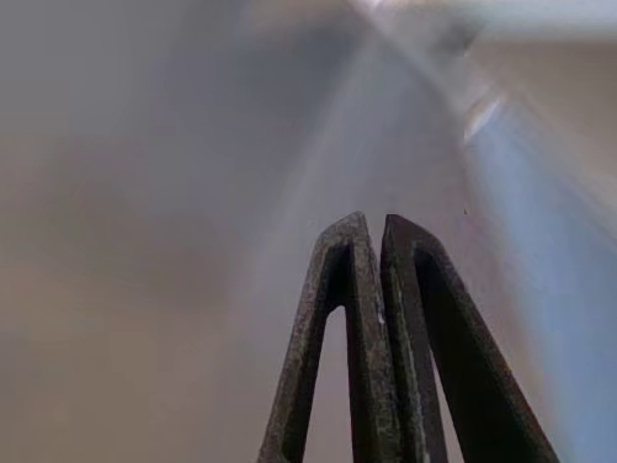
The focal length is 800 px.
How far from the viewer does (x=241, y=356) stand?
1.742 feet

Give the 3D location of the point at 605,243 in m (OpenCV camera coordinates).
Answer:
(0.228, 0.009, 0.610)

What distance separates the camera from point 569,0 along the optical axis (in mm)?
432

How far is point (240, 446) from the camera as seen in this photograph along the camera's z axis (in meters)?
0.543

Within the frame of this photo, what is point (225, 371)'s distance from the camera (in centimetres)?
52.8

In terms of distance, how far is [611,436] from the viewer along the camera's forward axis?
663 millimetres

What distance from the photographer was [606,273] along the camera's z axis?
0.618 m

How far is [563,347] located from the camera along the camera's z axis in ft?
2.004

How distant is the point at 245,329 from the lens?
0.527m

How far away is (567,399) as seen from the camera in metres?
0.624
